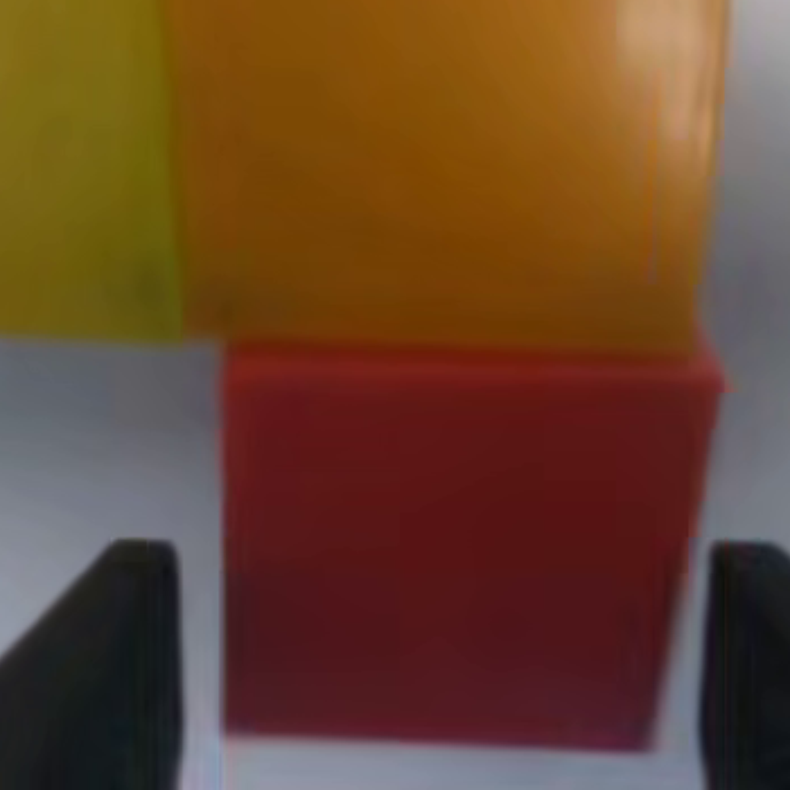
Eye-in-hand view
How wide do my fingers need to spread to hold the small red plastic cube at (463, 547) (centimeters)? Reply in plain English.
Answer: The width across the small red plastic cube at (463, 547) works out to 4.1 cm.
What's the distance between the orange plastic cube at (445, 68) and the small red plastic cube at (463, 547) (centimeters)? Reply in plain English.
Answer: distance from the orange plastic cube at (445, 68) to the small red plastic cube at (463, 547) is roughly 4.2 cm
